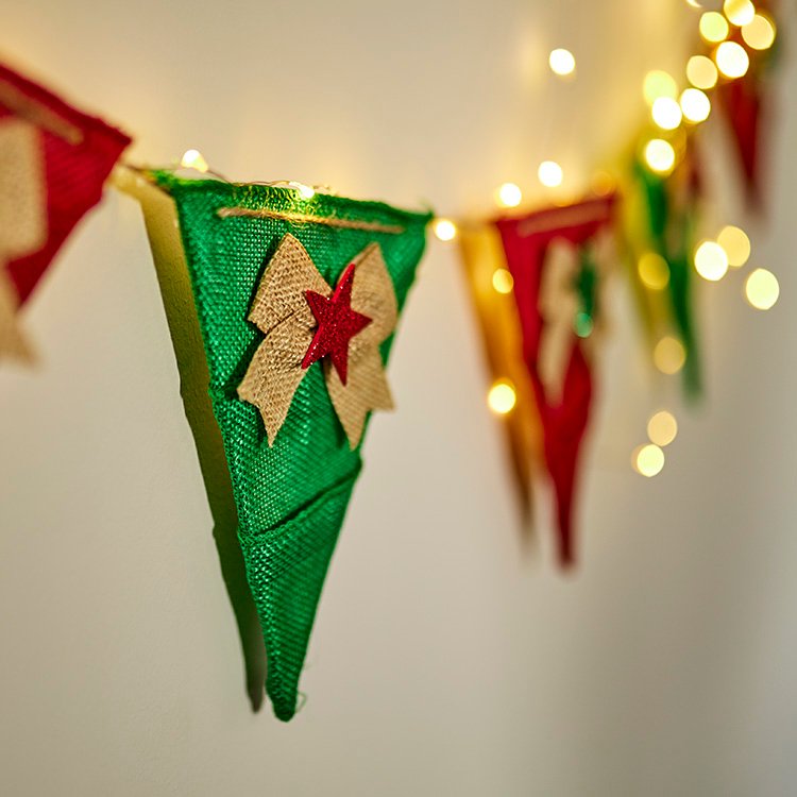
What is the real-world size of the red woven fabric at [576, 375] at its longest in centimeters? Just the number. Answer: 16.9
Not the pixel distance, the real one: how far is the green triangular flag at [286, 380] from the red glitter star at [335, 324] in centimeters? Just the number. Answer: 3.1
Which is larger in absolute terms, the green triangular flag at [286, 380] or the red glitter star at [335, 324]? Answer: green triangular flag
